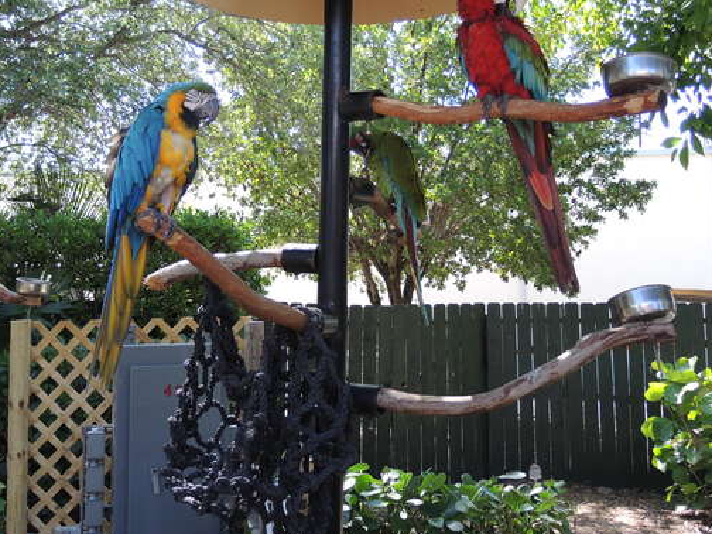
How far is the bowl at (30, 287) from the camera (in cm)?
430.0
